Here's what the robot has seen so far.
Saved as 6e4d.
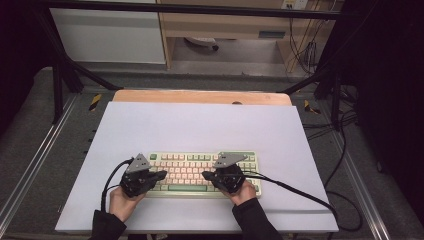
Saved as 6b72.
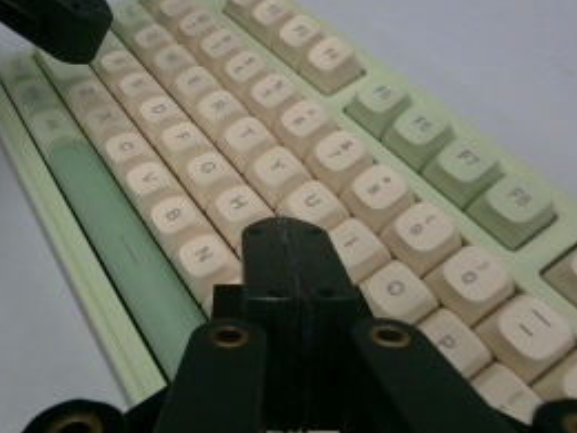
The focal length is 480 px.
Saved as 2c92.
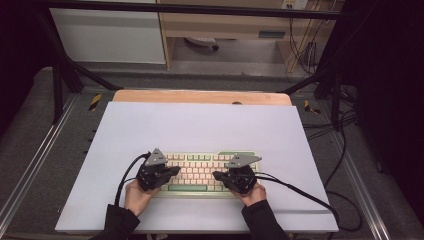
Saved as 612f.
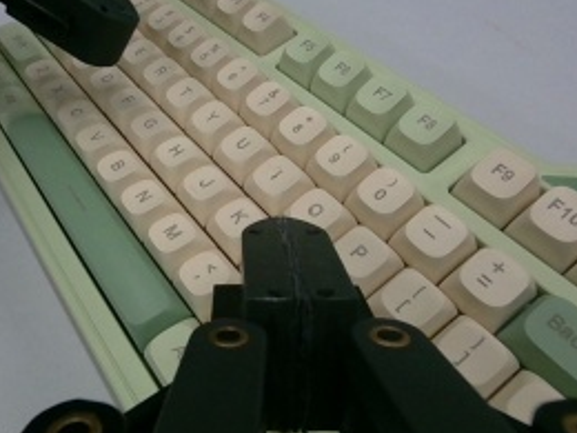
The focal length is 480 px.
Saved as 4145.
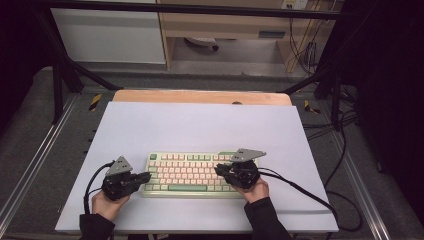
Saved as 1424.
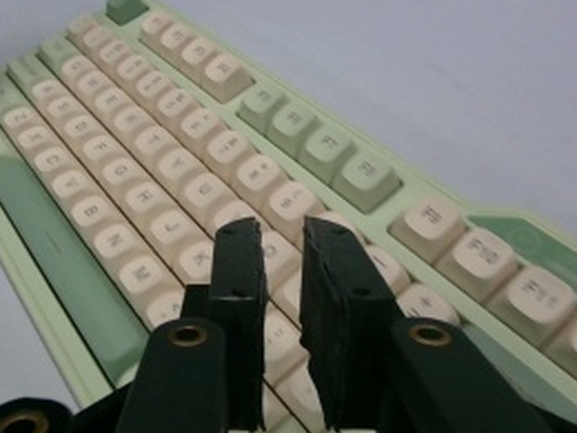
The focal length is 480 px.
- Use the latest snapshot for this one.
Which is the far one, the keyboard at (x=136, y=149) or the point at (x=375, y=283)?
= keyboard at (x=136, y=149)
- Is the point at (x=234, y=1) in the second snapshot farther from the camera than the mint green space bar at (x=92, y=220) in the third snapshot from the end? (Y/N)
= Y.
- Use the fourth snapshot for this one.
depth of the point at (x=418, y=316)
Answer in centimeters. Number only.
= 12.6
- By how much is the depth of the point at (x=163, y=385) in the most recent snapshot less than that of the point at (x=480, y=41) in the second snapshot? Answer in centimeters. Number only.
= 19.1
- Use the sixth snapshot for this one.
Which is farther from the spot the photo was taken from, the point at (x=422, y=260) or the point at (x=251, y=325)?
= point at (x=422, y=260)
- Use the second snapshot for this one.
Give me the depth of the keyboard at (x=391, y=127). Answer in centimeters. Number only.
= 16.6
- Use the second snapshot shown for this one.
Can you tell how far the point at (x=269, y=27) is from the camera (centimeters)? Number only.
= 20.1
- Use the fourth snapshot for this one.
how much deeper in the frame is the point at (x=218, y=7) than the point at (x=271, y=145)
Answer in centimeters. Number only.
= 4.2
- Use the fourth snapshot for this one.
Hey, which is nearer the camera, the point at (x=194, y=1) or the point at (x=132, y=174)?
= point at (x=132, y=174)
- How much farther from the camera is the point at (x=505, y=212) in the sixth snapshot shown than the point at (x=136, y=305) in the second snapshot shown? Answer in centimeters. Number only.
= 3.2
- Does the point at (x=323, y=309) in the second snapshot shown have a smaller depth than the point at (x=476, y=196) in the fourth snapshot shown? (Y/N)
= Y.
